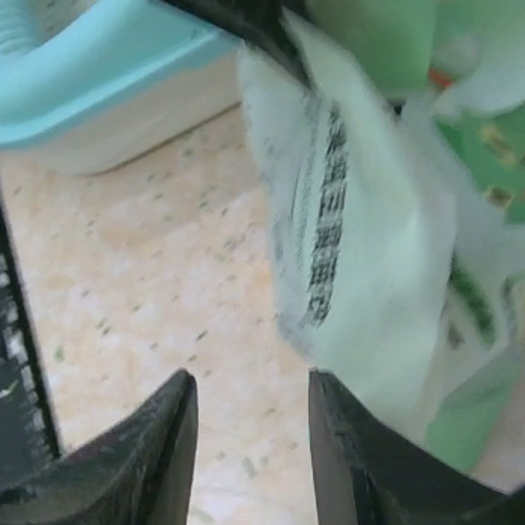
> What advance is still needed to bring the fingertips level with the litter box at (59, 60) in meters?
0.275
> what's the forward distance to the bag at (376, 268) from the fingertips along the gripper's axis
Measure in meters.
0.043
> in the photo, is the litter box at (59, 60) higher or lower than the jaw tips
higher
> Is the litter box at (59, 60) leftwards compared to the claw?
yes
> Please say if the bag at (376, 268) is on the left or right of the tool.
right
